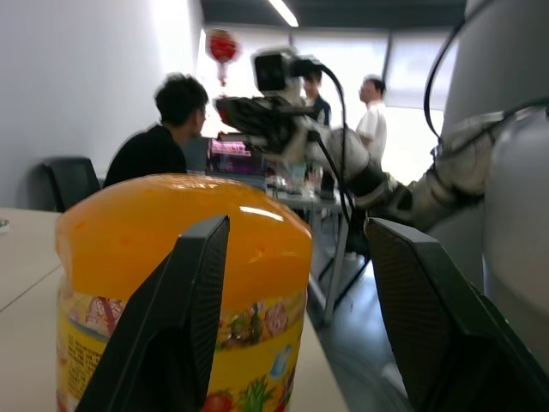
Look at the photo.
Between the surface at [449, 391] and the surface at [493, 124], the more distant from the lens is the surface at [493, 124].
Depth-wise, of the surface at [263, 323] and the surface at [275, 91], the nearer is the surface at [263, 323].
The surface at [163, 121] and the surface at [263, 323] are 1102mm apart.
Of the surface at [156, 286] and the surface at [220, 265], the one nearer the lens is the surface at [156, 286].
